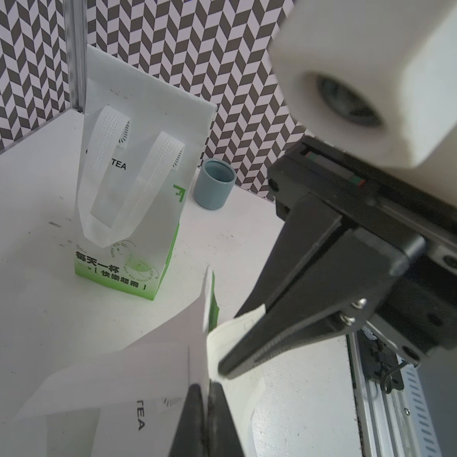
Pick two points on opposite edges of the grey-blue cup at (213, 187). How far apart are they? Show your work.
Actual size ≈ 10.2 cm
Edge pixels: (206, 209), (222, 161)
Apparent size = sqrt((222 - 206)^2 + (209 - 161)^2) = 51 px
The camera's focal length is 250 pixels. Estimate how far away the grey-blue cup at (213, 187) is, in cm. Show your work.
Depth = focal length * actual size / apparent size = 250 * 10.2 / 51 = 50.0 cm
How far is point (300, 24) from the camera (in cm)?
6.0
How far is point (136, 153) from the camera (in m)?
0.255
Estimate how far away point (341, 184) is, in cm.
10.9
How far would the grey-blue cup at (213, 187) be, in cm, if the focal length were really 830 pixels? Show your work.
Depth = focal length * actual size / apparent size = 830 * 10.2 / 51 = 166.0 cm
